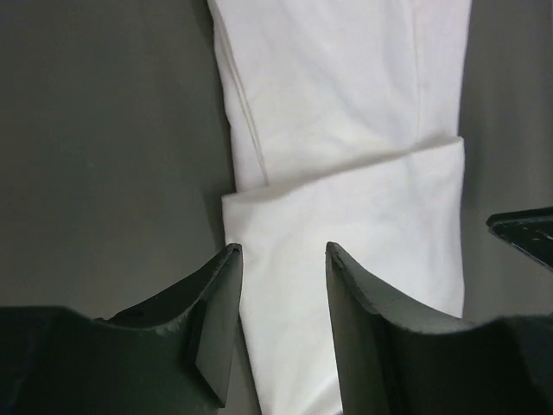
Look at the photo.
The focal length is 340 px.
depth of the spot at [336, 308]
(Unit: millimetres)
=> 121
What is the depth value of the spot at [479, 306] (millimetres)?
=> 449
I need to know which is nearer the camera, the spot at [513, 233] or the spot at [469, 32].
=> spot at [513, 233]
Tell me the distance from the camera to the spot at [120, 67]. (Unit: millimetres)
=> 200
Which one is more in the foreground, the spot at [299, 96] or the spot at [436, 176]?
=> spot at [299, 96]
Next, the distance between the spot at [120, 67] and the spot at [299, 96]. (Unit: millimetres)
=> 124
